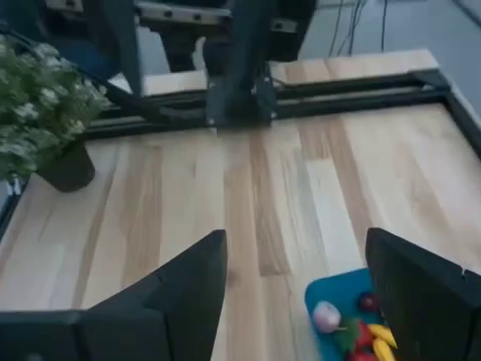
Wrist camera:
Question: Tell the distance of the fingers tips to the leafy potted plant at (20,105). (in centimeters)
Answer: 40.5

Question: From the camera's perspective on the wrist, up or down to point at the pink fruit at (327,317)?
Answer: down

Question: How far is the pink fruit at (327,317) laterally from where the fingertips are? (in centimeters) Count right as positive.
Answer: 5.4

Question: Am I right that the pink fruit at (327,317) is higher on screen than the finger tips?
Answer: no

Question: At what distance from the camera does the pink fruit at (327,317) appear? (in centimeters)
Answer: 34.6

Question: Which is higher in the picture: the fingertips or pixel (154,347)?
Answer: the fingertips

